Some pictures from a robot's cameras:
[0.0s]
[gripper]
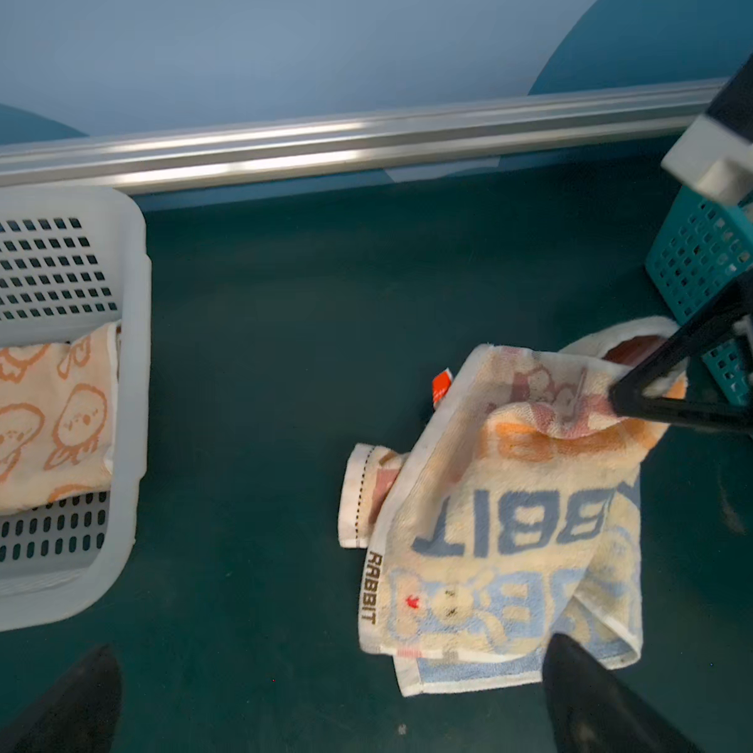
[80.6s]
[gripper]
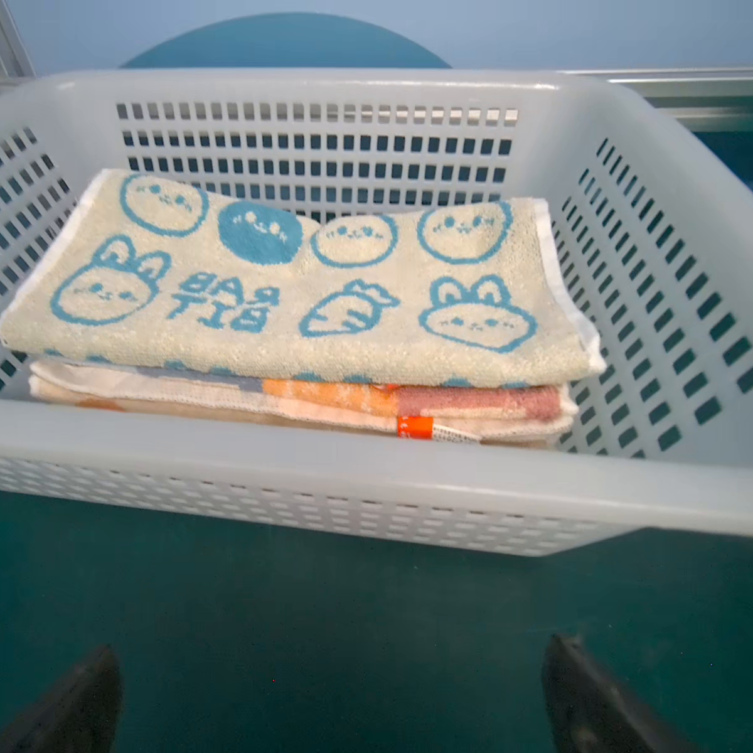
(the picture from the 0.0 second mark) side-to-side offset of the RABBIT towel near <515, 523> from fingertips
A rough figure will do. right: 12 cm
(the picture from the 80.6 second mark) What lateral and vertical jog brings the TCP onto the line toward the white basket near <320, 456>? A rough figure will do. left: 0 cm and up: 3 cm
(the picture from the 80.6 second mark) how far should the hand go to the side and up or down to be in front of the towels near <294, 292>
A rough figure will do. left: 1 cm and up: 3 cm
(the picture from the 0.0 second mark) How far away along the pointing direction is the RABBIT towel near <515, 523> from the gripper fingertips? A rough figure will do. around 14 cm
